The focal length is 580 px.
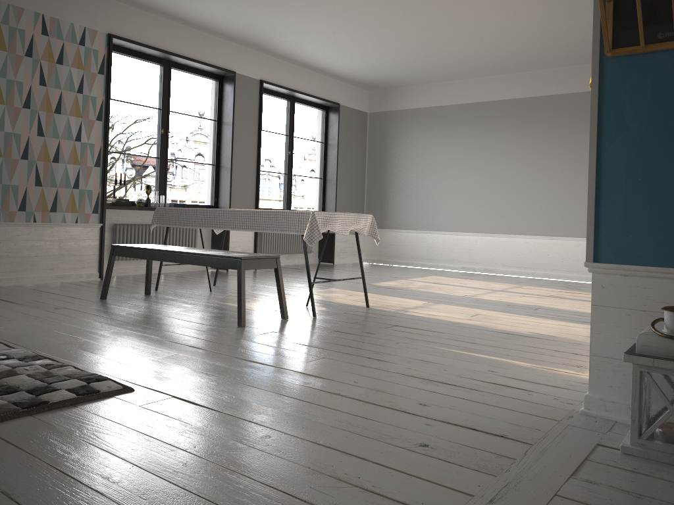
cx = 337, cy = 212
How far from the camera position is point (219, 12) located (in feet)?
21.4

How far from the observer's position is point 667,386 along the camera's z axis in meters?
1.87

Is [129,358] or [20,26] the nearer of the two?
[129,358]

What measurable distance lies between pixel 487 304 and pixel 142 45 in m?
4.62

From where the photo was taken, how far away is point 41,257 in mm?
5684

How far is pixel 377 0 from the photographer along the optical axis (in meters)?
6.00

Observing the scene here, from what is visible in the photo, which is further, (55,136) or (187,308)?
(55,136)

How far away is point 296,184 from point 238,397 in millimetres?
53810

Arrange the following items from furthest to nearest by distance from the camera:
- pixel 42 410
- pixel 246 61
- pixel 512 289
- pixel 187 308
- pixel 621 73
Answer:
pixel 246 61, pixel 512 289, pixel 187 308, pixel 621 73, pixel 42 410

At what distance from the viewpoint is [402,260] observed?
9.70 meters

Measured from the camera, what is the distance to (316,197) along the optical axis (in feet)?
31.9

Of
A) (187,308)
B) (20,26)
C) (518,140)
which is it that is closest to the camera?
(187,308)

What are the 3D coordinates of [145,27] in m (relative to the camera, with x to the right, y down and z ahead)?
(-2.16, -2.10, 6.57)

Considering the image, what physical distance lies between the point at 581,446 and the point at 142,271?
19.3ft

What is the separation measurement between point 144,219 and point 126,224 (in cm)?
29

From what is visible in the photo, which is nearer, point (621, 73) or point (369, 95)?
point (621, 73)

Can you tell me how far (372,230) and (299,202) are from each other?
51573 mm

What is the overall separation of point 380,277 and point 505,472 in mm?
5895

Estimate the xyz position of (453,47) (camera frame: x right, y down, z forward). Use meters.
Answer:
(1.50, -2.13, 7.47)

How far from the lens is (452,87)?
9260 mm

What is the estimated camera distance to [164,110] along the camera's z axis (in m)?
7.03

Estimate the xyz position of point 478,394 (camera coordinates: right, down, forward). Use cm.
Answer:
(61, 78, 250)

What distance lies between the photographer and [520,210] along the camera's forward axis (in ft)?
28.0
